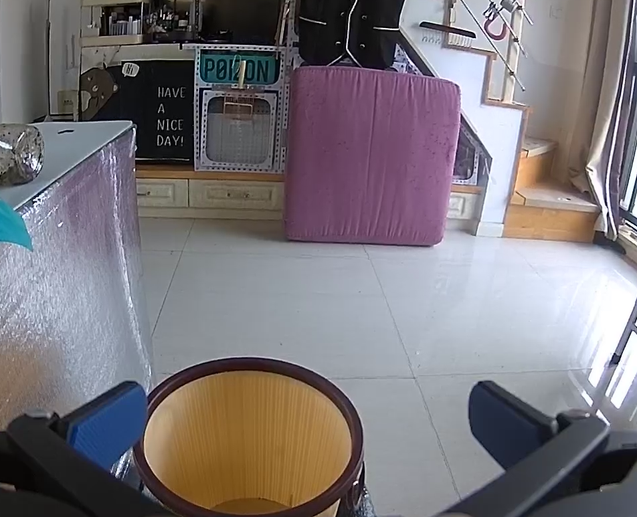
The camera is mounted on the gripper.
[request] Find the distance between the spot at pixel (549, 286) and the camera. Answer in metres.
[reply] 2.04 metres
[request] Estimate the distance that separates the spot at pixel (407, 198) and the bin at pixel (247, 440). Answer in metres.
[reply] 1.67 metres
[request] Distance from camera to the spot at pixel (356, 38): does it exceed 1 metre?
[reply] Yes
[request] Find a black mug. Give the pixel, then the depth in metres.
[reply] No black mug in this image
